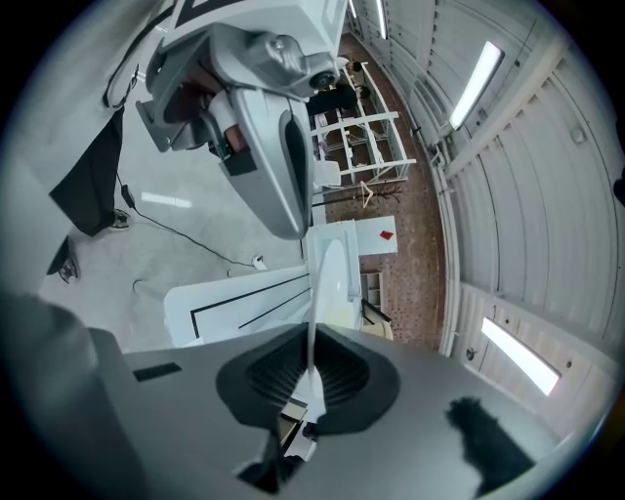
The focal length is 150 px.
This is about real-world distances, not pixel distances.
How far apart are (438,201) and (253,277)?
291.0 cm

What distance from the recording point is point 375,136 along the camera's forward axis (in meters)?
2.41

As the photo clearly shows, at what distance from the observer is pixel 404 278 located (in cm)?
229.1

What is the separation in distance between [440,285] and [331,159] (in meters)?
3.08

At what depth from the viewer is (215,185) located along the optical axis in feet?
3.32

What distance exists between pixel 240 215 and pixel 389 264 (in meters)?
2.33

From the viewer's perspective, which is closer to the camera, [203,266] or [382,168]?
[203,266]

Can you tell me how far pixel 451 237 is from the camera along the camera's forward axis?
1.81 metres

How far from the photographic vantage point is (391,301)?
2.37m

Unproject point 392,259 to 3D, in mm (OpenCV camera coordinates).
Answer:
(1328, 184, 2363)

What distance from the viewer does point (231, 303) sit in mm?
316

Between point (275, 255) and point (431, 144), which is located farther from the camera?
point (431, 144)

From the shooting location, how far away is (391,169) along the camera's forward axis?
2.33 meters

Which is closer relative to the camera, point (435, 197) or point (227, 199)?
point (227, 199)

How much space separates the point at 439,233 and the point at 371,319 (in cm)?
250.0

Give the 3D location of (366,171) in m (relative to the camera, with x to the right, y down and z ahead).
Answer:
(0.954, -1.425, 2.455)

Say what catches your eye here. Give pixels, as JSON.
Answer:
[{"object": "plate", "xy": [328, 276]}]

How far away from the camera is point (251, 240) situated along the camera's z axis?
53.01 inches
